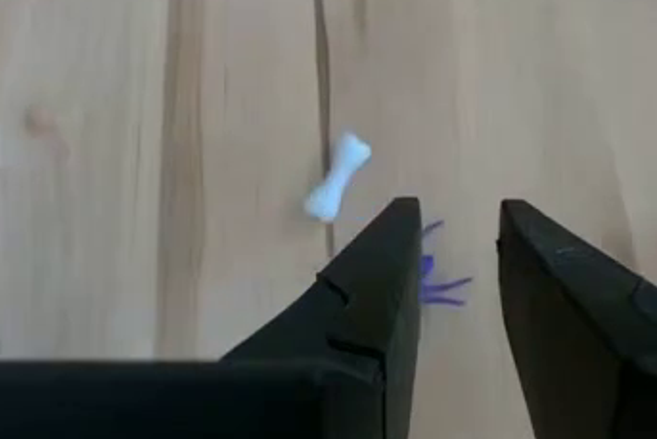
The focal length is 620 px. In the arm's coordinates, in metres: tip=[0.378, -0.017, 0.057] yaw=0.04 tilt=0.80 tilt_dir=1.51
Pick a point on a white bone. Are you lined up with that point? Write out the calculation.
White bone: pixel (338, 177)
Going straight down, the gripper lands at: (426, 296)
Error right in the image ~ -0.026 m
Error up in the image ~ 0.031 m
Image right, in the arm's axes = (cos(yaw), sin(yaw)) = (cos(0.04), sin(0.04)) = (0.999, 0.040)
Image up, in the arm's axes = (-sin(yaw), cos(yaw)) = (-0.040, 0.999)
Move = error right * image right + error up * image up = -0.026 * (0.999, 0.040) + 0.031 * (-0.040, 0.999) = (-0.027, 0.030) m
Target = tip + move = (0.378, -0.017) + (-0.027, 0.030) = (0.351, 0.013) m
Distance to move = sqrt((-0.027)**2 + 0.030**2) = 0.040 m
Lined up (within 0.02 m)? 0.040 >= 0.02, so no
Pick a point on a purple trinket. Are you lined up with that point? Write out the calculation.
Purple trinket: pixel (437, 288)
Going straight down, the gripper lands at: (426, 296)
Error right in the image ~ 0.002 m
Error up in the image ~ 0.003 m
Image right, in the arm's axes = (cos(yaw), sin(yaw)) = (cos(0.04), sin(0.04)) = (0.999, 0.040)
Image up, in the arm's axes = (-sin(yaw), cos(yaw)) = (-0.040, 0.999)
Move = error right * image right + error up * image up = 0.002 * (0.999, 0.040) + 0.003 * (-0.040, 0.999) = (0.002, 0.003) m
Target = tip + move = (0.378, -0.017) + (0.002, 0.003) = (0.380, -0.014) m
Distance to move = sqrt(0.002**2 + 0.003**2) = 0.004 m
Lined up (within 0.02 m)? 0.004 < 0.02, so yes
